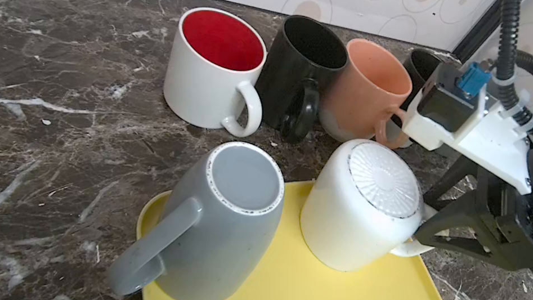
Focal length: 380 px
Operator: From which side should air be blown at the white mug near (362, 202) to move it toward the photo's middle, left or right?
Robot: right
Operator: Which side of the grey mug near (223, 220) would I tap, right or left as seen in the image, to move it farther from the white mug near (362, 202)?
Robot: right
